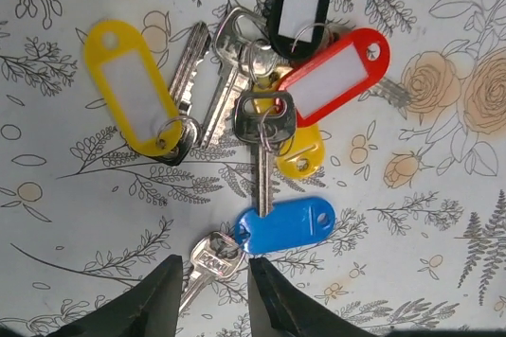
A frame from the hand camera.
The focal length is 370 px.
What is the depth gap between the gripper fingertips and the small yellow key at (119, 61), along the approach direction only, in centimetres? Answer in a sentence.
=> The small yellow key at (119, 61) is 4.3 cm ahead.
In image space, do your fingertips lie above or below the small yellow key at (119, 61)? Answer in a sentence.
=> The fingertips appear below the small yellow key at (119, 61) in the picture.
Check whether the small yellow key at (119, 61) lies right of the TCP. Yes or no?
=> no
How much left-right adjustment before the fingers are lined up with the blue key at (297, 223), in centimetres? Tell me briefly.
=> 3.8 cm right.
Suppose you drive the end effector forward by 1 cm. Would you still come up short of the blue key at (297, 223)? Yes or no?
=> yes
